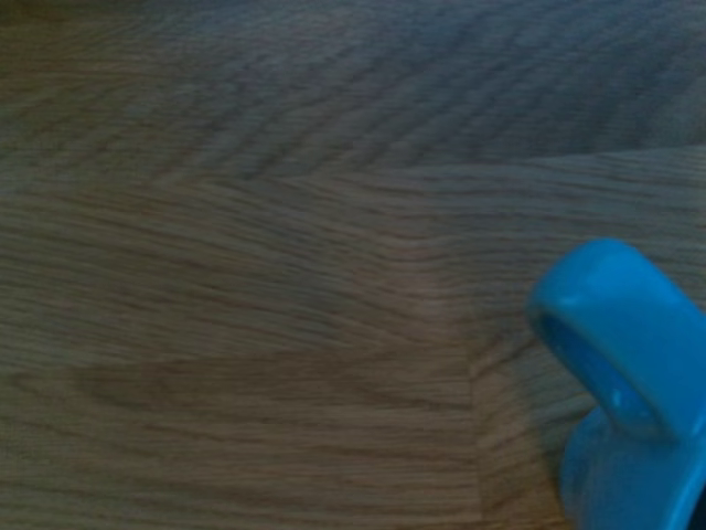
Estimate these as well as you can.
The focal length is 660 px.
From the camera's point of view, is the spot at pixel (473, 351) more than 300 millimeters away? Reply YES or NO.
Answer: NO
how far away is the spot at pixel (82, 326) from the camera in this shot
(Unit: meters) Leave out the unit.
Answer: 0.163
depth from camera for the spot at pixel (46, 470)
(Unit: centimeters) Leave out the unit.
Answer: 16.0
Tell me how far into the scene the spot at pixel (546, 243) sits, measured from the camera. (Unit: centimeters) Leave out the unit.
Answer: 16.6
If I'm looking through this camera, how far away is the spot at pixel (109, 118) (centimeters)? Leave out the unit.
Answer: 16.7
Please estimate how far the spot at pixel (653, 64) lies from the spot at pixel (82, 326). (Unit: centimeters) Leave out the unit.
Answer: 15.7
